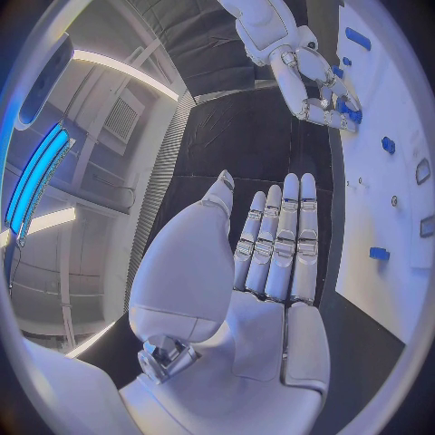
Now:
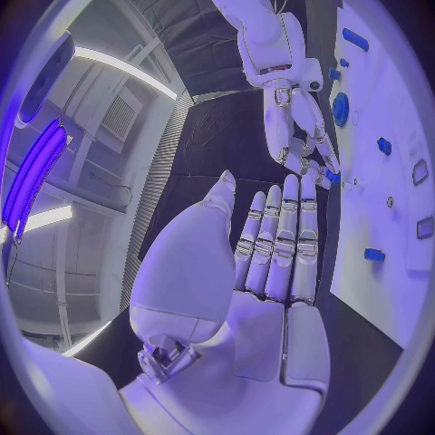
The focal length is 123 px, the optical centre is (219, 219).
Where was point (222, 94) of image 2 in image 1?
[223, 94]
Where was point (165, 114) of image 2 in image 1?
[167, 115]
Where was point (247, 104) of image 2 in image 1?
[249, 104]
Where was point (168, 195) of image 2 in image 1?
[171, 196]
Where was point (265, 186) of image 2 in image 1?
[264, 185]
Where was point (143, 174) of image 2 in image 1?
[146, 175]
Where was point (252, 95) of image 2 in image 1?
[253, 95]
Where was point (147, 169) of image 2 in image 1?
[150, 171]
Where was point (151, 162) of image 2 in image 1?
[154, 163]
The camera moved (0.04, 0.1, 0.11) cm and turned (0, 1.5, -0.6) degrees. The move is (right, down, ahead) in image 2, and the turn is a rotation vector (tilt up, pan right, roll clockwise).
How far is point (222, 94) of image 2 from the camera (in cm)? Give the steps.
Match in image 1: (223, 94)
Lens distortion: small
Corrected for the turn = (223, 94) rotated by (0, -1.5, 0.6) degrees = (221, 94)
Disparity in x = 221 - 222 = -1 px, too small to triangulate
Estimated depth ≈ 105.7 cm
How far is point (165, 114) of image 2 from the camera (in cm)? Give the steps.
Match in image 1: (167, 115)
Lens distortion: too large to triangulate
Estimated depth ≈ 157.5 cm
